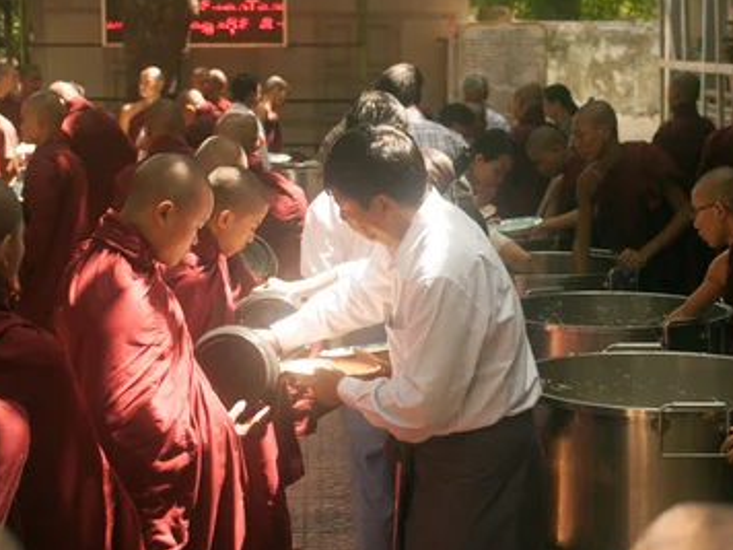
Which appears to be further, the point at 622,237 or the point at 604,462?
the point at 622,237

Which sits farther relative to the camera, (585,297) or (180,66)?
(180,66)

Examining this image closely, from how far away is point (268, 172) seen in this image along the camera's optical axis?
839 centimetres

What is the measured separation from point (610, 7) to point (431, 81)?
1498 cm

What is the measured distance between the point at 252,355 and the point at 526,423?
37.8 inches

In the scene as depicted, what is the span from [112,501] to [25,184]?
447 centimetres

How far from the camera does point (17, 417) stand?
129 inches

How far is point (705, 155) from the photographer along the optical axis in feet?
31.8

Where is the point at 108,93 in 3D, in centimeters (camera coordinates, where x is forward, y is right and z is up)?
(1855, -299, 210)

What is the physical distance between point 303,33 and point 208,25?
141 cm

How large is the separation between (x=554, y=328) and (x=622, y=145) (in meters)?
2.91

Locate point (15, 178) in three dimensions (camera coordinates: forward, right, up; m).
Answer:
(12.01, -2.62, 0.72)

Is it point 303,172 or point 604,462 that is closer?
point 604,462

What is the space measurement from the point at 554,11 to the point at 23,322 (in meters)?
29.7

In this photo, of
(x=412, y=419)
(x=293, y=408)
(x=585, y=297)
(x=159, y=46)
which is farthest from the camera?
(x=159, y=46)

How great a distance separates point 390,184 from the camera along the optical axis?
4159mm

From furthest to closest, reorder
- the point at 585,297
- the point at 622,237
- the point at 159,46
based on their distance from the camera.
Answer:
the point at 159,46, the point at 622,237, the point at 585,297

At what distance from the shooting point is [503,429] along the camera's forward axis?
414 cm

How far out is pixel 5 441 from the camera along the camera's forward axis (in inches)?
126

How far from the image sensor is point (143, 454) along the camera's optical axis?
168 inches

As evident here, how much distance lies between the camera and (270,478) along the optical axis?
5.17 metres

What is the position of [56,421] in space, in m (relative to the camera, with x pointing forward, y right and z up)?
(3.50, -0.67, -0.32)

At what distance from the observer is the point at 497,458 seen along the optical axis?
4.12m
